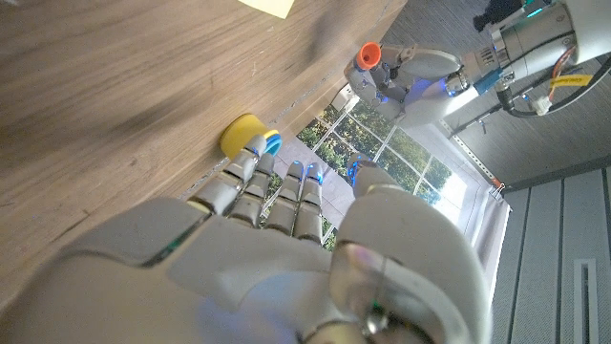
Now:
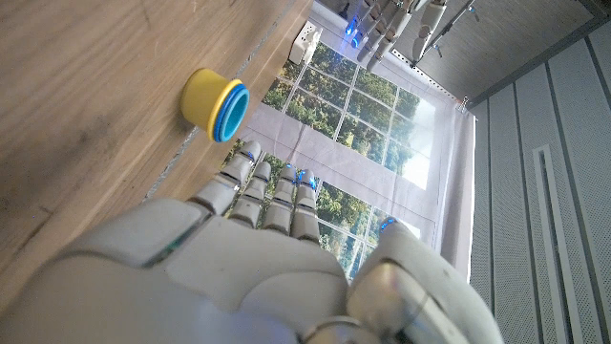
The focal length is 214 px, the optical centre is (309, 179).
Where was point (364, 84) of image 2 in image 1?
[397, 144]
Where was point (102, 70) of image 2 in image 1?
[165, 117]
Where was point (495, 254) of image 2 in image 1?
out of view
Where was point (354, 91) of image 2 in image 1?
[386, 148]
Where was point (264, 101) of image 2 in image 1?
[299, 136]
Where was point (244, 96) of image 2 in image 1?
[277, 144]
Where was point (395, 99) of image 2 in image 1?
[426, 167]
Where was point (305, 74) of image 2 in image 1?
[342, 120]
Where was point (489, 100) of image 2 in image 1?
[530, 192]
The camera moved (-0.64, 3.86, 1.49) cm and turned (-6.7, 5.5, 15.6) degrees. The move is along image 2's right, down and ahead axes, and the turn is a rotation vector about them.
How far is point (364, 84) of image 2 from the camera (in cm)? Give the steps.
Match in image 1: (397, 144)
Lens distortion: small, but non-square pixels can throw off triangulation
Estimated depth ≈ 86.9 cm
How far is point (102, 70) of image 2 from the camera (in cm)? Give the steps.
Match in image 1: (165, 117)
Lens distortion: small, but non-square pixels can throw off triangulation
Estimated depth ≈ 15.0 cm
